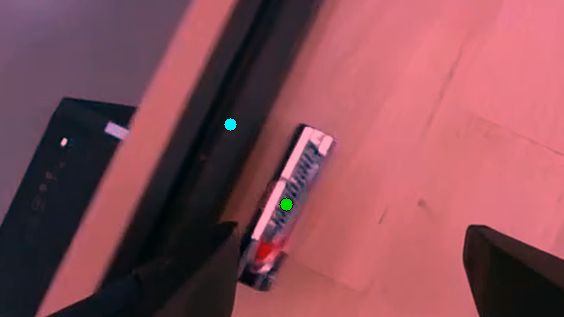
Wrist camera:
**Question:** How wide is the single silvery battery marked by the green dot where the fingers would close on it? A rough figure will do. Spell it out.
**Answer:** twelve millimetres

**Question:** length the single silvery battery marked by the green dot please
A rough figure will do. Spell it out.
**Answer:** forty-nine millimetres

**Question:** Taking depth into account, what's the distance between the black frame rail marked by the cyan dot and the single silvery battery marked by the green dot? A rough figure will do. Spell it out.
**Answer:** twenty-eight millimetres

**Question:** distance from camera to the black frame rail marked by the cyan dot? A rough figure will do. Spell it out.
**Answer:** one hundred twenty-two millimetres

